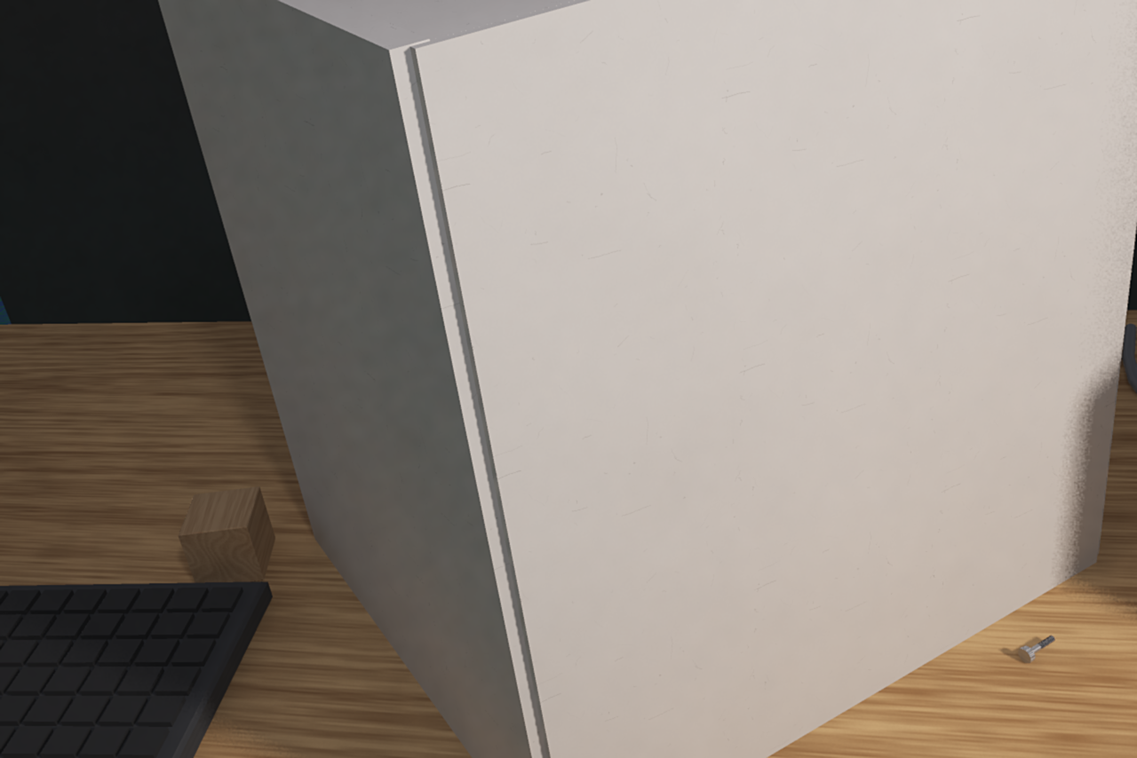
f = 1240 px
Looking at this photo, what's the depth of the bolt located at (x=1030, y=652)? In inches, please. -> 21 inches.
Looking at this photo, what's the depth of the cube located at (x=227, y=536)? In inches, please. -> 25 inches.
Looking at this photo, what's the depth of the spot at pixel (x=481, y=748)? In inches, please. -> 20 inches.
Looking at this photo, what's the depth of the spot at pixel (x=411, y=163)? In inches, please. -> 13 inches.
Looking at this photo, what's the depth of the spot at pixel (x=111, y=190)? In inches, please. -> 48 inches.
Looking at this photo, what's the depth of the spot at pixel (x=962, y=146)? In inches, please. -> 17 inches.
